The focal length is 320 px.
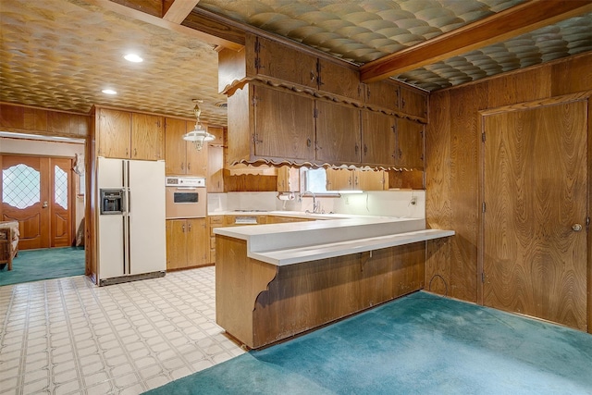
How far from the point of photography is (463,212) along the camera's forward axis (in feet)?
12.7

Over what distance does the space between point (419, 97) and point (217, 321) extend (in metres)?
3.49

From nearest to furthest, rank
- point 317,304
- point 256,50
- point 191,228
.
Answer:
point 256,50 < point 317,304 < point 191,228

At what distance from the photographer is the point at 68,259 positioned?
6.59 m

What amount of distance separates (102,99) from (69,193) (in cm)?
501

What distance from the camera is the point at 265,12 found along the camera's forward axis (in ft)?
7.47

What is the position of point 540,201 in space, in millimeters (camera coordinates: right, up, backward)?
(2484, -38, -3293)

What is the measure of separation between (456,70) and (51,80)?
4482mm

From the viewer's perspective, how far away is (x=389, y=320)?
3.31 meters

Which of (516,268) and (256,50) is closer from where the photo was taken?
(256,50)

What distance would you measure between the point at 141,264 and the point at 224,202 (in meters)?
2.12

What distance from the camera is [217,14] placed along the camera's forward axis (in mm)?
2289

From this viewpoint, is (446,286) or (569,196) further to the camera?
(446,286)

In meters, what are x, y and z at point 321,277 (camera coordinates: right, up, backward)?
(0.24, -0.77, -3.12)

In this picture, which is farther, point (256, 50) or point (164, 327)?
point (164, 327)

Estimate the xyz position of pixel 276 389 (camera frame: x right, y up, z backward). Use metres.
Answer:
(-0.13, -1.27, -2.13)

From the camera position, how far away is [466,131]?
12.6ft

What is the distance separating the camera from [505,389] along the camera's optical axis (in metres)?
2.13

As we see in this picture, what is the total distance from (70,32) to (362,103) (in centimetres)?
262

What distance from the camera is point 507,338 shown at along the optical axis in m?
2.90

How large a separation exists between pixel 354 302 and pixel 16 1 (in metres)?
3.72

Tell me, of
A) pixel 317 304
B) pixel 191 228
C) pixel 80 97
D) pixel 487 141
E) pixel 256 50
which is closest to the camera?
pixel 256 50

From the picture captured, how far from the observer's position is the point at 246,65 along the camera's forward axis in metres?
2.49
